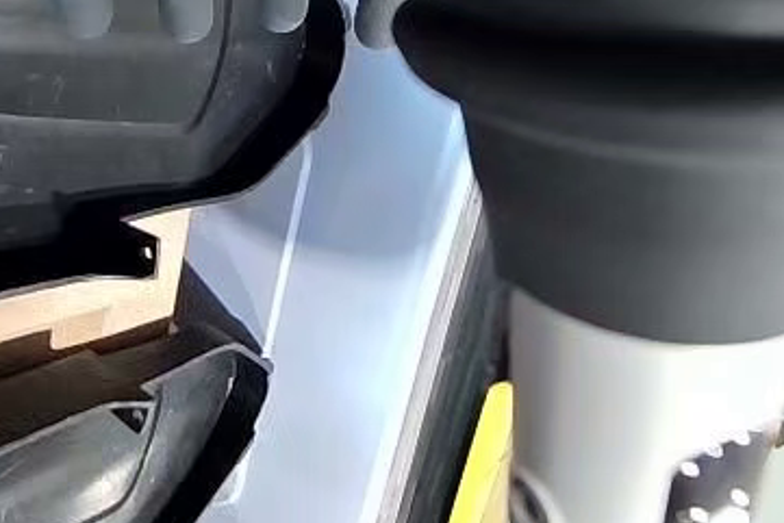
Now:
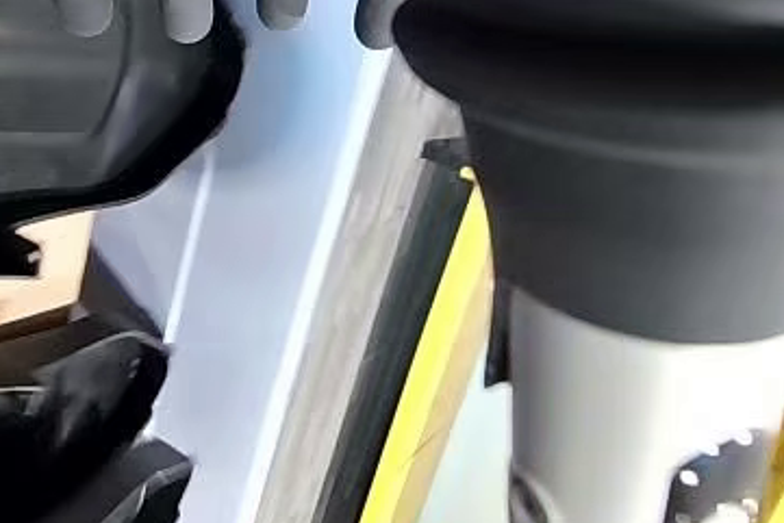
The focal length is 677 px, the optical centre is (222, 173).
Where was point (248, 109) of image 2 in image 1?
[349, 99]
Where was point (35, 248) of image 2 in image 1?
[154, 243]
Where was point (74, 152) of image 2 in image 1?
[176, 145]
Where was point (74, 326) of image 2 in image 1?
[176, 339]
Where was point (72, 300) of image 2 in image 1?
[170, 312]
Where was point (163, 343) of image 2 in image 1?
[263, 358]
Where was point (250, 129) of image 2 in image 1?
[352, 121]
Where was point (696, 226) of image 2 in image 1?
on the gripper
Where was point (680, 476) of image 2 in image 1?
on the gripper
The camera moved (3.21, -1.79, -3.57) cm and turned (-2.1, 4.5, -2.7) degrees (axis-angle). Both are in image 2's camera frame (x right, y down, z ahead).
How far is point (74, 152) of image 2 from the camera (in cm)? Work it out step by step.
Match in image 1: (176, 145)
Lens distortion: small
Corrected for the turn = (176, 145) rotated by (2.1, -4.5, 2.7) degrees = (124, 116)
Shift in x = 124 - 74 = 50 px
Pixels from centre = 124 - 222 = -98 px
Depth = (focal length * move right - pixels from centre * move ahead) / shift = (677 * 3.21 - (-98) * (-3.57)) / 50 = (2173.17 - 349.86) / 50 = 1823.31 / 50 = 36.5 cm
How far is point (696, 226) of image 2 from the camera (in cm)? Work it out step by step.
Match in image 1: it moves with the camera, so can't triangulate
Depth ~ 5.0 cm
